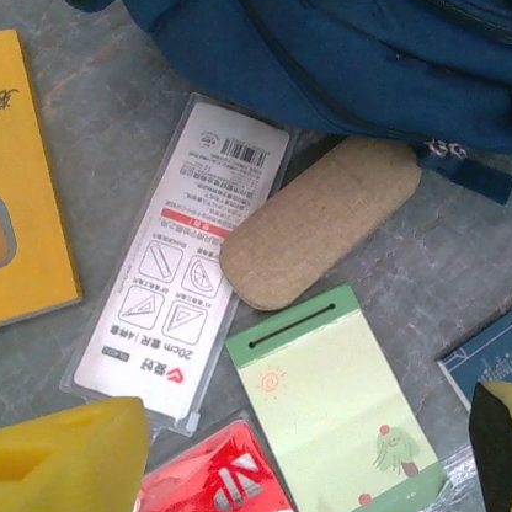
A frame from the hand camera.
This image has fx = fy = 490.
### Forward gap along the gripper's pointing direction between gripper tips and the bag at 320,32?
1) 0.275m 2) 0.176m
2

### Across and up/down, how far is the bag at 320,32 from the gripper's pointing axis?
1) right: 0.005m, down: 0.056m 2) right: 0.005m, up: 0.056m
2

